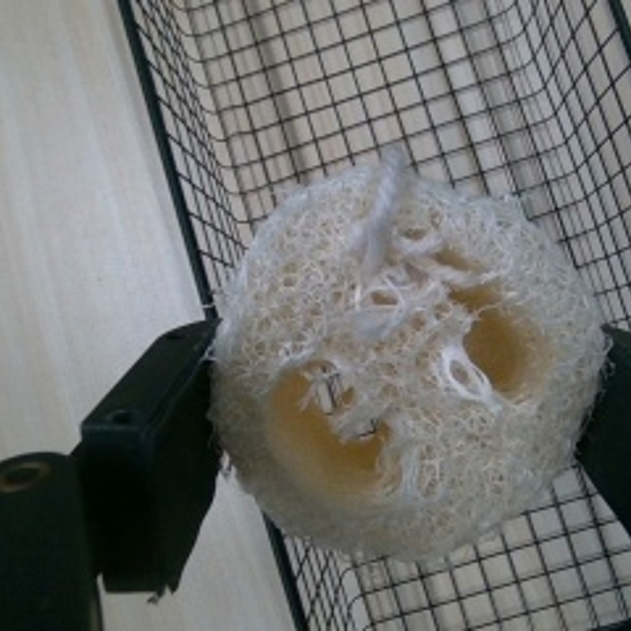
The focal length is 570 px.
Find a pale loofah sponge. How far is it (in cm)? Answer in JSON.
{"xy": [411, 348], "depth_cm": 7.9}
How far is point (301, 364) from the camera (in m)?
0.080
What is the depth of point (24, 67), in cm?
27.1
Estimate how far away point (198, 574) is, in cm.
25.1
